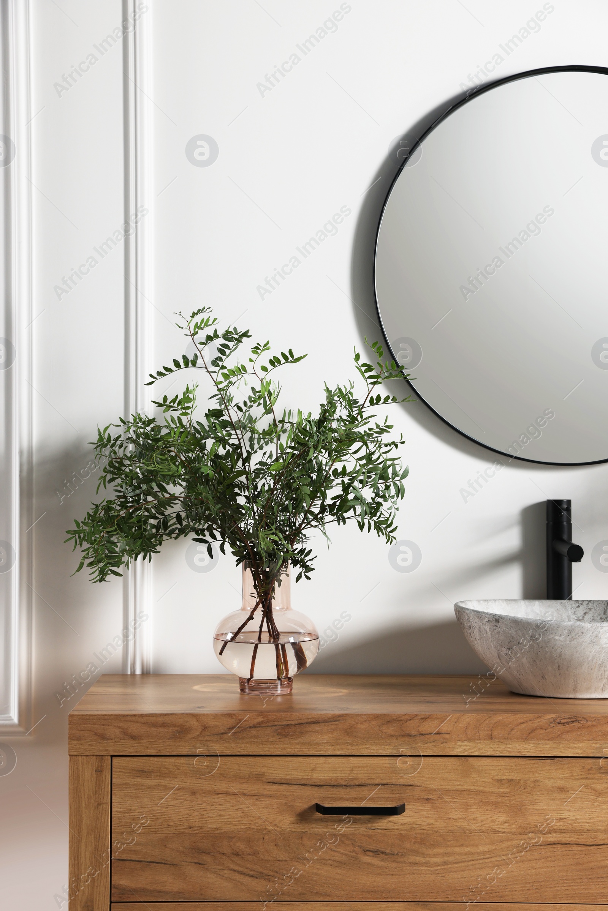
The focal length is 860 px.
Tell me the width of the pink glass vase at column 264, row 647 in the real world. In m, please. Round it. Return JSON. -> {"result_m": 0.2}
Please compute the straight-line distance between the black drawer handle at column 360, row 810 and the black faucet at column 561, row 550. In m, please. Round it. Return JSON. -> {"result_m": 0.6}
